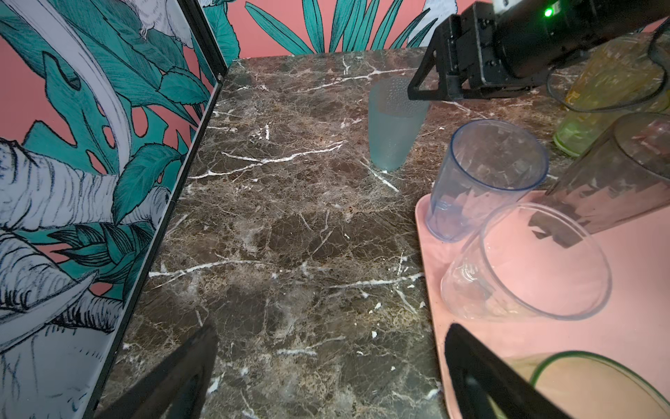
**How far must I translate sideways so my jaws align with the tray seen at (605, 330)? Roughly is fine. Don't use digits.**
thirty-one centimetres right

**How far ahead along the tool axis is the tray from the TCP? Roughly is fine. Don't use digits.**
eleven centimetres

